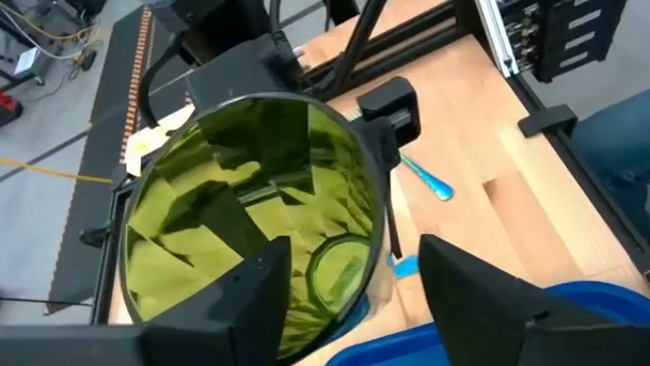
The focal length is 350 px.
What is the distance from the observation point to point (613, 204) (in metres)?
0.359

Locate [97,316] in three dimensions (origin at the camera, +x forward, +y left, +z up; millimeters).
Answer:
(589, 390, -229)

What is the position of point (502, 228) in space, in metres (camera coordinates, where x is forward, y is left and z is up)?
(0.394, -0.205, -0.053)

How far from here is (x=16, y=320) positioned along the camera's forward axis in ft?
6.606

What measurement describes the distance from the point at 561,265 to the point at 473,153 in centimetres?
16.7

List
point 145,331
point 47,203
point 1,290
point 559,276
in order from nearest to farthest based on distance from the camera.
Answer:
point 145,331, point 559,276, point 1,290, point 47,203

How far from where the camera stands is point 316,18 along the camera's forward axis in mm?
2146

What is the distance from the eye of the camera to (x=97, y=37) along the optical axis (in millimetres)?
3600

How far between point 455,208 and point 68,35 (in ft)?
15.576

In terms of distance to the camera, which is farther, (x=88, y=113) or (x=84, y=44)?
(x=84, y=44)

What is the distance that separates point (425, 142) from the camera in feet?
1.601

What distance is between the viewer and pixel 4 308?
212.2 centimetres

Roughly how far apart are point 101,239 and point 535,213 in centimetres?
73.9

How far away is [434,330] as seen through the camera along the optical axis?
1.186ft

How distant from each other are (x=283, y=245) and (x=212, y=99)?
0.419 ft

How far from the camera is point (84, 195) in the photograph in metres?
2.366

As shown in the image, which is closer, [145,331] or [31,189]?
[145,331]

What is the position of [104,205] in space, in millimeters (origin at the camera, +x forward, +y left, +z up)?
(2205, 1409, -144)

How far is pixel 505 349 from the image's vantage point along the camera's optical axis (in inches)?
2.38

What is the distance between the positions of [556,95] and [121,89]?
3.003 meters

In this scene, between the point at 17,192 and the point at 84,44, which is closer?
the point at 17,192

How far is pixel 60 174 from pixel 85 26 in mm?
2186

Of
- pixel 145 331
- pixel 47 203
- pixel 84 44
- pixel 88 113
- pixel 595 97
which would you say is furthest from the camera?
pixel 84 44
